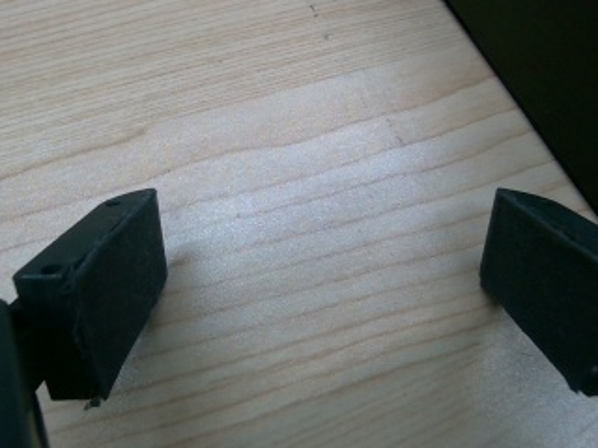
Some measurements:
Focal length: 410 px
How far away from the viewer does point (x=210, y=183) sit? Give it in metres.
0.111 metres.

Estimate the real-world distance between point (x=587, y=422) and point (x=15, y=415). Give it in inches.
Straight line: 4.2 inches.

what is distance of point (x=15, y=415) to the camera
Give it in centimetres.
Close to 4.6 centimetres.

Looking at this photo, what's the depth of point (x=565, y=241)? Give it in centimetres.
Maybe 6.9 centimetres.

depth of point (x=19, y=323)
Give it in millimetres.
62 millimetres or so.

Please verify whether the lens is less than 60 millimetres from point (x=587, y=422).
Nope.

